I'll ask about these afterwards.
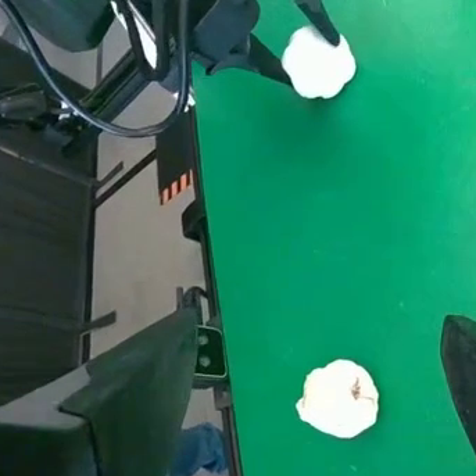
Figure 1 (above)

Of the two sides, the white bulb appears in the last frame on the right.
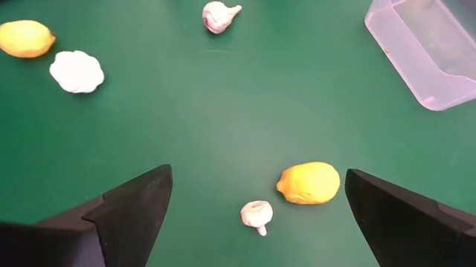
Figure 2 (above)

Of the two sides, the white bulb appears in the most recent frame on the left.
